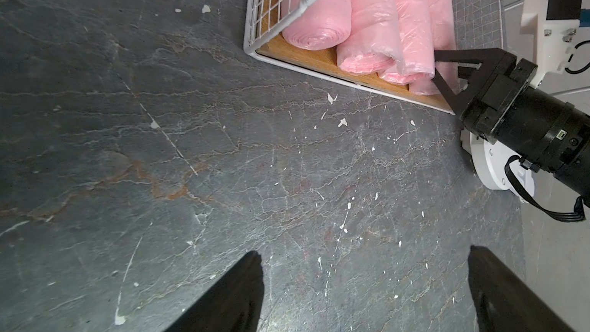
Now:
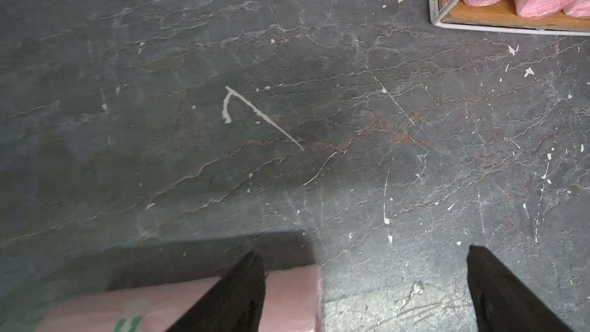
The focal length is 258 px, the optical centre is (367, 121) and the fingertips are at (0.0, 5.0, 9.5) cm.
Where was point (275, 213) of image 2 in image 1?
out of view
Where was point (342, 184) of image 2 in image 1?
[30, 276]
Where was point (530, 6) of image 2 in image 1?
[350, 62]
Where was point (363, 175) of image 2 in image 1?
[84, 254]
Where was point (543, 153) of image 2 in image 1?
[344, 203]
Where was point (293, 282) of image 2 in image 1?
out of view
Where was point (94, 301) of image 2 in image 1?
out of view
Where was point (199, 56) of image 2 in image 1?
out of view
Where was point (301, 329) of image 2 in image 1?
out of view
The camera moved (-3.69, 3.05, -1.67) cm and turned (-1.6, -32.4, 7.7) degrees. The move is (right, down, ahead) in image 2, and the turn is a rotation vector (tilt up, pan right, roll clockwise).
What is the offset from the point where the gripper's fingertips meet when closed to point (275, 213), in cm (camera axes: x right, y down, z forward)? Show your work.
Match in image 1: out of view, so can't triangulate
Depth ~ 18.1 cm
Right of the camera ~ -6.4 cm
Down from the camera ~ 6.0 cm
Offset = (right, down, depth) - fingertips = (-6.4, 6.0, 18.1) - (0.0, 5.0, 9.5) = (-6.4, 1.0, 8.6) cm
If I closed now, would that point be between the fingertips? no
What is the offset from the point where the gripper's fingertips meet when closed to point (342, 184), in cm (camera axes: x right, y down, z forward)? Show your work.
Match in image 1: (30, 276)
Lens distortion: small
Without the rotation = (30, 276) rotated by (1.6, 32.4, -7.7) degrees = (287, 236)
Shift in x = 287 - 342 = -55 px
Pixels from centre = 287 - 367 = -80 px
Depth = (focal length * move right - pixels from centre * move ahead) / shift = (258 * (-3.69) - (-80) * (-1.67)) / (-55) = (-952.02 - 133.6) / (-55) = -1085.62 / (-55) = 19.7 cm
Right of the camera ~ -1.9 cm
Down from the camera ~ 4.5 cm
Offset = (right, down, depth) - fingertips = (-1.9, 4.5, 19.7) - (0.0, 5.0, 9.5) = (-1.9, -0.5, 10.2) cm
If I closed now, would that point be between the fingertips? no
